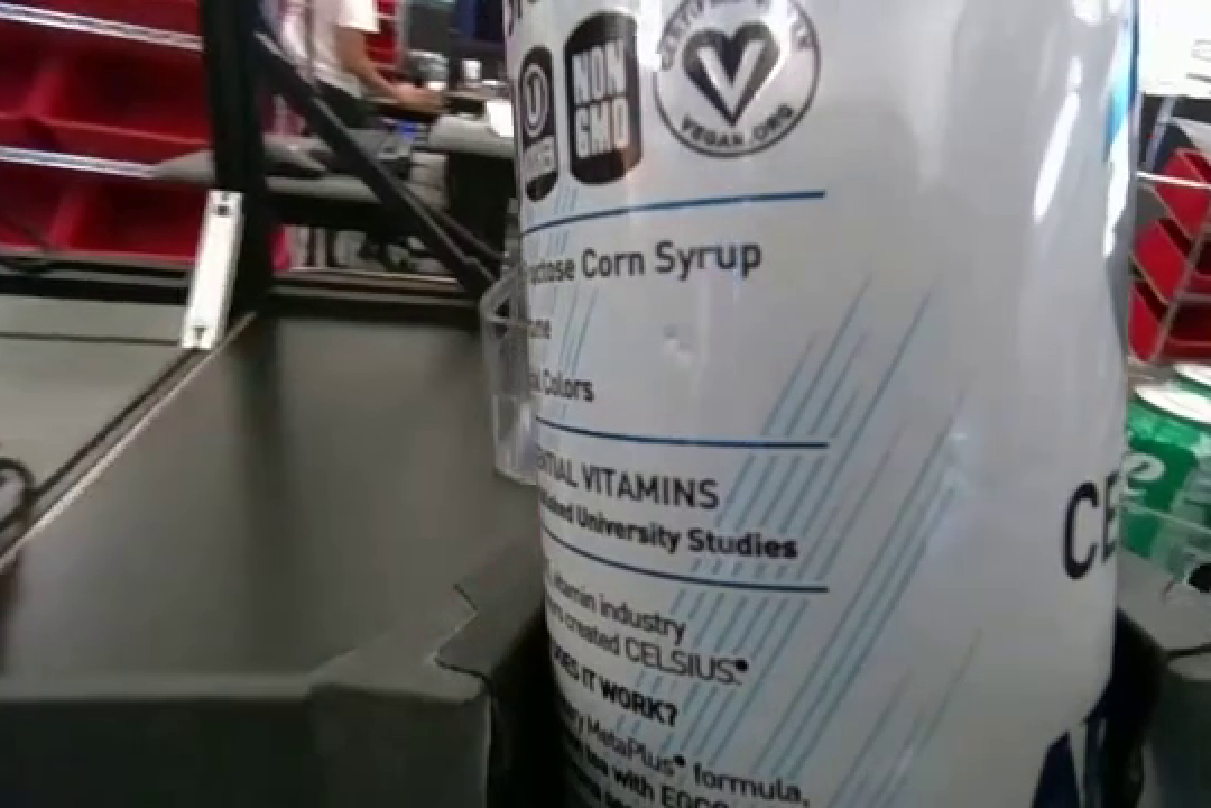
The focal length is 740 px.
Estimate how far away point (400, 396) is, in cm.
59.2
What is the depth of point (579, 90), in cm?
6.0
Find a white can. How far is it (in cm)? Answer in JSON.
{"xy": [833, 405], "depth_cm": 5.5}
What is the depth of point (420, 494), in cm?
45.5
